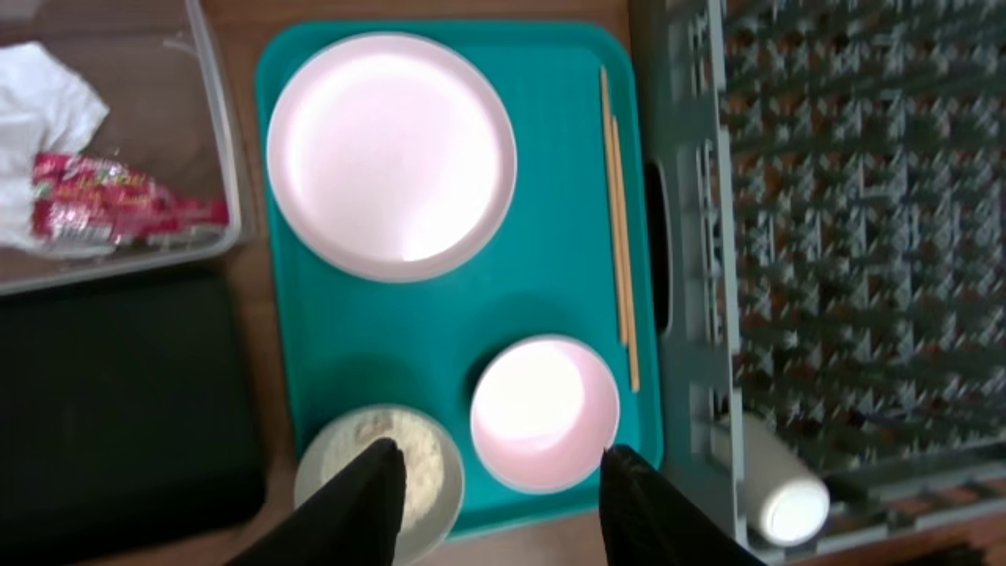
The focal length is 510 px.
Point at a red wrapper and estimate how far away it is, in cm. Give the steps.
Position in the image: (102, 205)
Opposite edges: (127, 244), (132, 170)
Size in pixels = √((132 - 127)² + (244 - 170)²) = 74 px
Physical size ≈ 5.1 cm
Distance = focal length × physical size / size in pixels = 510 × 5.1 / 74 = 35.1 cm
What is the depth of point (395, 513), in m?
0.091
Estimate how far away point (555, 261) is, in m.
0.439
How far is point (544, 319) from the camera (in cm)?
43.8
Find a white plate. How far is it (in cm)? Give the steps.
Position in the image: (393, 148)
Opposite edges: (268, 157), (516, 157)
Size in pixels = 516 - 268 = 248 px
Physical size ≈ 18.5 cm
Distance = focal length × physical size / size in pixels = 510 × 18.5 / 248 = 38.0 cm
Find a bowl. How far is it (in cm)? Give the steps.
Position in the image: (546, 407)
Opposite edges: (545, 335), (545, 492)
Size in pixels = 492 - 335 = 157 px
Physical size ≈ 12.3 cm
Distance = focal length × physical size / size in pixels = 510 × 12.3 / 157 = 40.0 cm
